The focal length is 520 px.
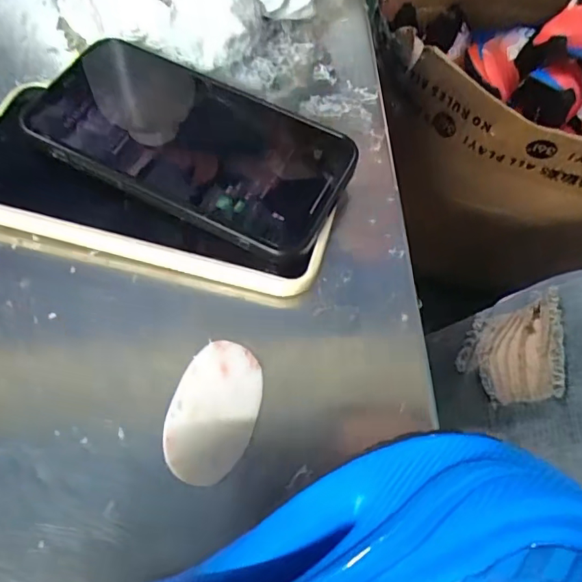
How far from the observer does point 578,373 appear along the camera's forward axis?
34.2 cm

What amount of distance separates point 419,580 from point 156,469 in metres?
0.12

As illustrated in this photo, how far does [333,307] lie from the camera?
230mm

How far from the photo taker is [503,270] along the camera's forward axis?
2.813ft

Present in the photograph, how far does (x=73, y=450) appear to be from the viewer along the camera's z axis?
199 millimetres

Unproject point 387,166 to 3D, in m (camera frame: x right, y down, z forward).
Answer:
(0.050, -0.065, 0.267)

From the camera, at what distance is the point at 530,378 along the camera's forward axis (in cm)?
35.0

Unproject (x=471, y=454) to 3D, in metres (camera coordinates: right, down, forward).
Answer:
(0.049, 0.044, 0.140)

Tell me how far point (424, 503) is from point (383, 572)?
0.068 feet

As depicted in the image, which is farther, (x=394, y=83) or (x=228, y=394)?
(x=394, y=83)

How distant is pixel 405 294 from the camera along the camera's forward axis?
0.23 m

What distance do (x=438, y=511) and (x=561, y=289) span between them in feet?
1.01

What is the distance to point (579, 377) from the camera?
1.115 ft

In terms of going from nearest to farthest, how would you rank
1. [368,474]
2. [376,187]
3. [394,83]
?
[368,474]
[376,187]
[394,83]

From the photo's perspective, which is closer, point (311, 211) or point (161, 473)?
point (161, 473)

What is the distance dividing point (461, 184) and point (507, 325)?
37.3 centimetres

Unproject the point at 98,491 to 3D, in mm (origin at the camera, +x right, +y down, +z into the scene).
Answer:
(-72, 75, 193)

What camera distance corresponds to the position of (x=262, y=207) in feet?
0.74

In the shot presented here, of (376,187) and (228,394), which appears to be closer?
(228,394)

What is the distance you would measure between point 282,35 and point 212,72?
0.06 meters

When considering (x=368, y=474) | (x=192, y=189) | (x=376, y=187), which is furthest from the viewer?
(x=376, y=187)

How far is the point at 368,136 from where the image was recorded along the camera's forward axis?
275 millimetres

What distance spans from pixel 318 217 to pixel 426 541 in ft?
0.47
